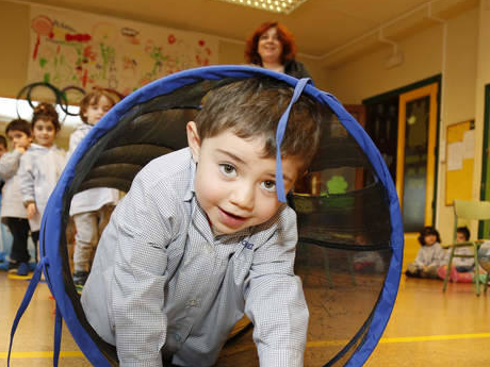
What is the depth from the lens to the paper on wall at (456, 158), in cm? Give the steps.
Opposite edges: (455, 142), (455, 170)
Actual span across the line of sight ≈ 31.3 cm
Span in the image = 170 - 142 = 28 px
Focal length ≈ 540 px
Depth = focal length · actual span / span in the image = 540 · 31.3 / 28 = 603.6 cm
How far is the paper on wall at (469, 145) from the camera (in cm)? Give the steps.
Opposite edges: (468, 130), (468, 158)
Actual span across the line of sight ≈ 30.6 cm
Span in the image = 158 - 130 = 28 px
Depth = focal length · actual span / span in the image = 540 · 30.6 / 28 = 590.1 cm
